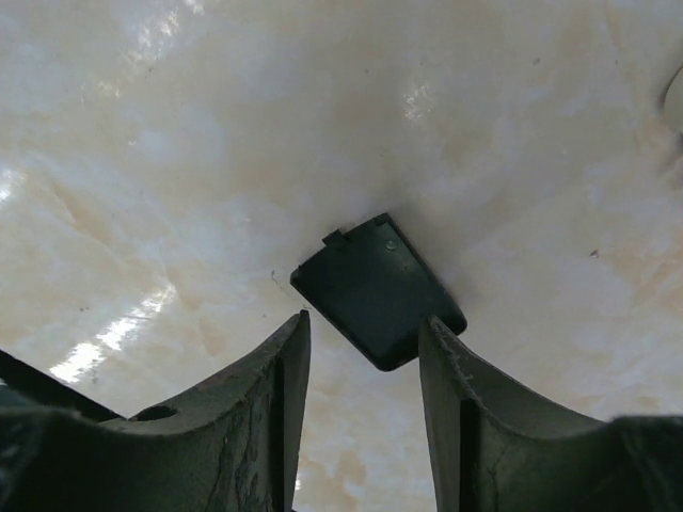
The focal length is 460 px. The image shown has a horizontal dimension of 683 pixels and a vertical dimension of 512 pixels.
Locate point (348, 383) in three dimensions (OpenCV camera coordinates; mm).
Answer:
(3, 52, 189)

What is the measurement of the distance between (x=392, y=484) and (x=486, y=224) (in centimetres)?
15.2

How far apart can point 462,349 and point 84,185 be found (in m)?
0.114

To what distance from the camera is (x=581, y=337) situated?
0.183 meters

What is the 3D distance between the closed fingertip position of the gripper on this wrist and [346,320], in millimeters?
15

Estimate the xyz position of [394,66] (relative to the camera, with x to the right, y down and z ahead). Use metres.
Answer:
(0.014, -0.051, 0.123)

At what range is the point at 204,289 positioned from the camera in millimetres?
159

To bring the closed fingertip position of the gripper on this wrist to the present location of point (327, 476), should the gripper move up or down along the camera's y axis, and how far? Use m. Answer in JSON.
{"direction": "down", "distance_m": 0.086}

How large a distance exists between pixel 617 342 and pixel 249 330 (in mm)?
151

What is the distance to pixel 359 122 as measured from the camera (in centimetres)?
13.1

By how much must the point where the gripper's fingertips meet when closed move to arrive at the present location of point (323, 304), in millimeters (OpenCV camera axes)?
(-13, -5, 11)

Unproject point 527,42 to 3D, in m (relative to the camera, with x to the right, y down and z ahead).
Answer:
(0.050, -0.058, 0.120)

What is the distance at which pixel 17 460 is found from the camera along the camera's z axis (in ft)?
0.108

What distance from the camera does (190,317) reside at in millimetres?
165

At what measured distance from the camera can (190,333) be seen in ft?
0.556

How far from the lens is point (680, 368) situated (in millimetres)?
198

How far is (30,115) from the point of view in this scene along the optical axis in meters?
0.126

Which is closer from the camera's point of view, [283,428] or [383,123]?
[283,428]

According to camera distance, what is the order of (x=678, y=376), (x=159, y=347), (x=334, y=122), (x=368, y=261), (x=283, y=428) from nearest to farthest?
(x=283, y=428) → (x=334, y=122) → (x=368, y=261) → (x=159, y=347) → (x=678, y=376)

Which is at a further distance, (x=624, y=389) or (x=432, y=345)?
(x=624, y=389)

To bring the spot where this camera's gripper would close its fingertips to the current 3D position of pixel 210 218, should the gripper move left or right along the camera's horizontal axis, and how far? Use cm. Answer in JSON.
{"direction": "left", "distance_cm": 4.7}

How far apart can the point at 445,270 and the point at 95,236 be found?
0.371ft

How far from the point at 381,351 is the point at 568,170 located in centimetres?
9.0

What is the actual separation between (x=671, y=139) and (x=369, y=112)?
0.096m

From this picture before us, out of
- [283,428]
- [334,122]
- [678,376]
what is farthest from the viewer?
[678,376]

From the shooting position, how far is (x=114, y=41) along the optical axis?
0.117m
